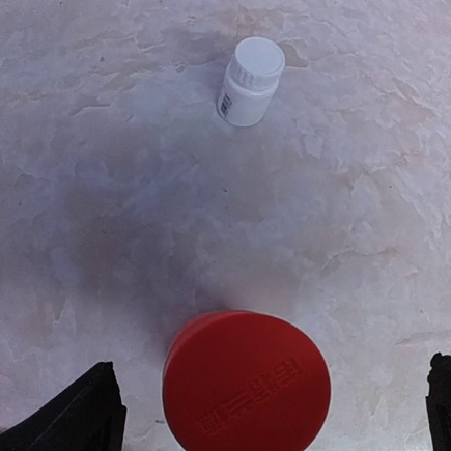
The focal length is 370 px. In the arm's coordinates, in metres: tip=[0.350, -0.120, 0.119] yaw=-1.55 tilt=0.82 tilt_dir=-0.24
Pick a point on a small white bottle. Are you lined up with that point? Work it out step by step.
Small white bottle: pixel (255, 67)
Spot straight below the gripper: (269, 381)
Error right in the image ≈ 0.007 m (measured parallel to the ground, though from here the point appears left of the landing spot)
Error up in the image ≈ 0.149 m
Image right, in the arm's axes = (cos(yaw), sin(yaw)) = (cos(-1.55), sin(-1.55)) = (0.021, -1.000)
Image up, in the arm's axes = (-sin(yaw), cos(yaw)) = (1.000, 0.021)
Move = error right × image right + error up × image up = 0.007 × (0.021, -1.000) + 0.149 × (1.000, 0.021) = (0.149, -0.004) m
New position = tip + move = (0.350, -0.120) + (0.149, -0.004) = (0.499, -0.124) m
Length of the move = √(0.149² + (-0.004)²) = 0.149 m
Lined up (within 0.02 m)? 0.149 ≥ 0.02, so no
